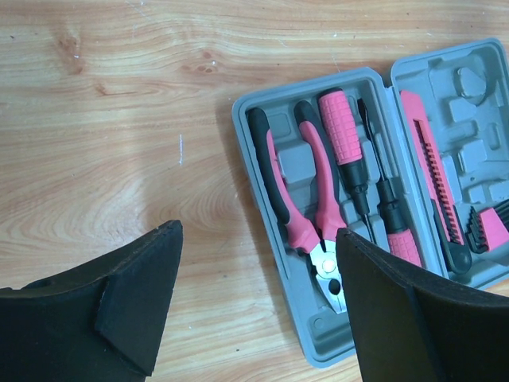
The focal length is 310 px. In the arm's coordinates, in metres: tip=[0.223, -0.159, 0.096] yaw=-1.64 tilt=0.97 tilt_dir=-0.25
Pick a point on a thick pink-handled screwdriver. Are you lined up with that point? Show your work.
Thick pink-handled screwdriver: pixel (335, 107)
Where the gripper would land if it went straight down: (230, 226)
Offset right in the image ≈ 0.071 m
Offset up in the image ≈ 0.089 m
Image right, in the arm's axes = (cos(yaw), sin(yaw)) = (cos(-1.64), sin(-1.64)) = (-0.069, -0.998)
Image up, in the arm's axes = (-sin(yaw), cos(yaw)) = (0.998, -0.069)
Move = offset right × image right + offset up × image up = 0.071 × (-0.069, -0.998) + 0.089 × (0.998, -0.069) = (0.084, -0.077) m
Target = tip + move = (0.223, -0.159) + (0.084, -0.077) = (0.307, -0.236) m
Distance to move = √(0.084² + (-0.077)²) = 0.114 m
Lined up (within 0.02 m)? 0.114 ≥ 0.02, so no
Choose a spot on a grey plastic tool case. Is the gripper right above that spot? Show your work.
Grey plastic tool case: pixel (460, 81)
Where the gripper would land if it went straight down: (230, 226)
Offset right in the image ≈ 0.197 m
Offset up in the image ≈ 0.131 m
Image right, in the arm's axes = (cos(yaw), sin(yaw)) = (cos(-1.64), sin(-1.64)) = (-0.069, -0.998)
Image up, in the arm's axes = (-sin(yaw), cos(yaw)) = (0.998, -0.069)
Move = offset right × image right + offset up × image up = 0.197 × (-0.069, -0.998) + 0.131 × (0.998, -0.069) = (0.117, -0.206) m
Target = tip + move = (0.223, -0.159) + (0.117, -0.206) = (0.340, -0.365) m
Distance to move = √(0.117² + (-0.206)²) = 0.237 m
Lined up (within 0.02 m)? 0.237 ≥ 0.02, so no
